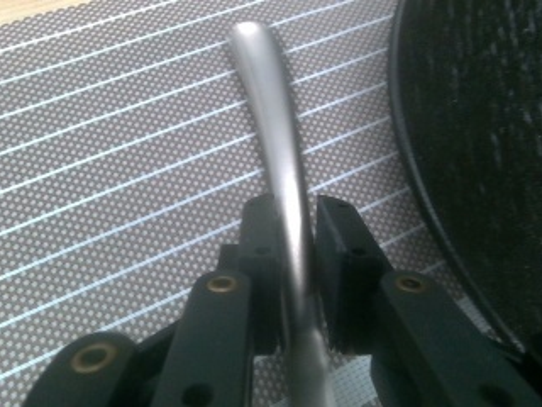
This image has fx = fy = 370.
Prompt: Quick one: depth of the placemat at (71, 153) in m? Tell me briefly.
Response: The placemat at (71, 153) appears at a camera distance of 0.113m.

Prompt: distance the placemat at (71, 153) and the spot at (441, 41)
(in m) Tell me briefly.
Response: A string stretched from the placemat at (71, 153) to the spot at (441, 41) would measure 0.122m.

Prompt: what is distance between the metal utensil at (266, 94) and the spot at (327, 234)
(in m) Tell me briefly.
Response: Going straight from the metal utensil at (266, 94) to the spot at (327, 234) covers 0.047m.

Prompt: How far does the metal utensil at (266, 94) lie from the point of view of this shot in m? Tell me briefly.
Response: The metal utensil at (266, 94) appears at a camera distance of 0.107m.

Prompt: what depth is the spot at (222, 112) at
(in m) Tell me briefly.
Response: The spot at (222, 112) is at a depth of 0.123m.

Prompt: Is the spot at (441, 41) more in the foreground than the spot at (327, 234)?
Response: Nope.

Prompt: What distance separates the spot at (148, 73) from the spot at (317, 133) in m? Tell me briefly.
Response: distance from the spot at (148, 73) to the spot at (317, 133) is roughly 0.061m

